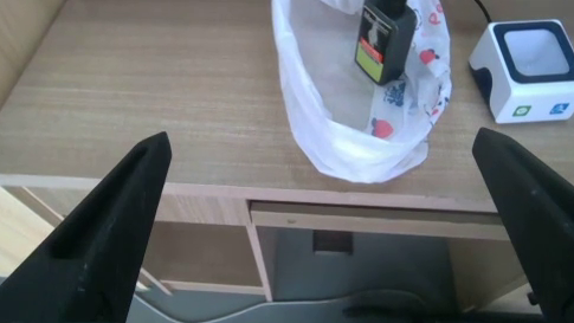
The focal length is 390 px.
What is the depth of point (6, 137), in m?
0.451
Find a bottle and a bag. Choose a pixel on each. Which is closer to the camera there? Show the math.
Bottle: pixel (387, 19), depth ≈ 41.9 cm
Bag: pixel (350, 149), depth ≈ 34.9 cm
Comparison: 34.9 < 41.9
Answer: bag
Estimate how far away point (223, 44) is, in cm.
53.5
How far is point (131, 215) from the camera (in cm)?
9.8
